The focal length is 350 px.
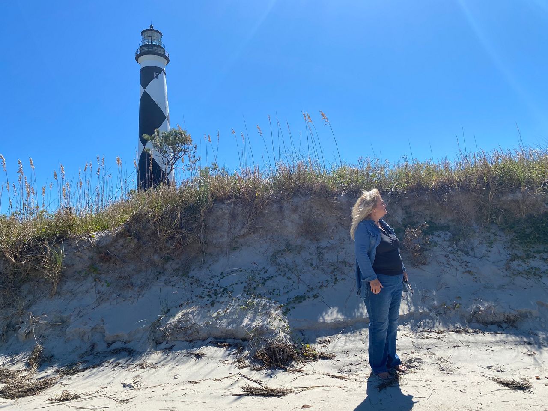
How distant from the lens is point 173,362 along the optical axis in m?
4.12

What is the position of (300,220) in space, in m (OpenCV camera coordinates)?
(0.47, 0.26, 6.14)

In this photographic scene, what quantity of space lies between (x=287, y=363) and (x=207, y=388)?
36.3 inches

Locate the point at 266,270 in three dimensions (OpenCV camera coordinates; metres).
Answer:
(-0.13, 1.03, 5.57)

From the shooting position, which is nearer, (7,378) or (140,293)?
(7,378)

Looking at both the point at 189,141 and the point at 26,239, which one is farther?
the point at 189,141

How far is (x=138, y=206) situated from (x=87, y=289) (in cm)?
154

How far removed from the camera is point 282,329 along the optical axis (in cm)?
441

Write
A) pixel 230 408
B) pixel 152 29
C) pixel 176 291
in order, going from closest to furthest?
pixel 230 408 → pixel 176 291 → pixel 152 29

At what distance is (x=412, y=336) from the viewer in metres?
4.30

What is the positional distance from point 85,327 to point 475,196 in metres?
6.50

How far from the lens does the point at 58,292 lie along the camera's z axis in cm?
552

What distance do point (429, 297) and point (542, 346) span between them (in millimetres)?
1303

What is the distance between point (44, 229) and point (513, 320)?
7147 millimetres

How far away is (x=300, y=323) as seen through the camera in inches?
181

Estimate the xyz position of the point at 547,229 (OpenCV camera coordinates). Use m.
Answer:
(4.39, 0.38, 5.66)

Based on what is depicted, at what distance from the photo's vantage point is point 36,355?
15.0 feet

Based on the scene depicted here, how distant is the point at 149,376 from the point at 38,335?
7.27ft

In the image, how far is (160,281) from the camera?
18.2ft

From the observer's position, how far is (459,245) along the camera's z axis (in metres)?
5.77

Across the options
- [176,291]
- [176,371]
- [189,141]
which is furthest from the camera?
[189,141]

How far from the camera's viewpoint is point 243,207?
6.22 m

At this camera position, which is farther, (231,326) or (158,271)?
(158,271)
